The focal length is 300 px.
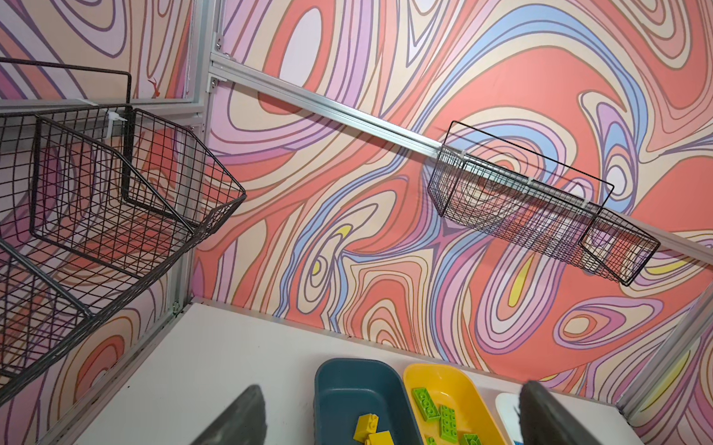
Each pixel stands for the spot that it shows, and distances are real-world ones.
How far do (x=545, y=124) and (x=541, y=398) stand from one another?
2.131 ft

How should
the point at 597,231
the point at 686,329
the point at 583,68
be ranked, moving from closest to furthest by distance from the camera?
the point at 583,68 < the point at 597,231 < the point at 686,329

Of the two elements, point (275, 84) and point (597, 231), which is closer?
point (275, 84)

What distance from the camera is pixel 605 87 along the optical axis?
21.86 inches

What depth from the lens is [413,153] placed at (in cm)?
61.8

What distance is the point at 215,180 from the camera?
0.649 meters

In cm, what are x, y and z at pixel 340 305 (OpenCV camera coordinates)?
(-3.3, 18.6, 73.0)

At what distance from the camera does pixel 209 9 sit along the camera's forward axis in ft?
1.735

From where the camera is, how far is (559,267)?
2.226 ft

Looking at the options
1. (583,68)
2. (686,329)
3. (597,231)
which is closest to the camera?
(583,68)

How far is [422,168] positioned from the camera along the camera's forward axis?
0.627 meters

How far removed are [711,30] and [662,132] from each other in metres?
0.178

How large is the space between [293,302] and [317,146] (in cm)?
34.5

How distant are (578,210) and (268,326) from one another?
2.295 feet

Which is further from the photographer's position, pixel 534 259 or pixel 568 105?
pixel 534 259

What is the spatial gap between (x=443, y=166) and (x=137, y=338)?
0.666 m

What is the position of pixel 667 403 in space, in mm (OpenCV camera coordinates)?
(807, 439, 690)

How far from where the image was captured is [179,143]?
0.583 metres

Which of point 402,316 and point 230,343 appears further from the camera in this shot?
point 402,316

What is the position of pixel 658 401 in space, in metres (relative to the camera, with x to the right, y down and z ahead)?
(0.805, 0.447, 0.713)

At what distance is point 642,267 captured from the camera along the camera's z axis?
1.509 ft

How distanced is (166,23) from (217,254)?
1.328ft

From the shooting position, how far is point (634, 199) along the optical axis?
2.006ft
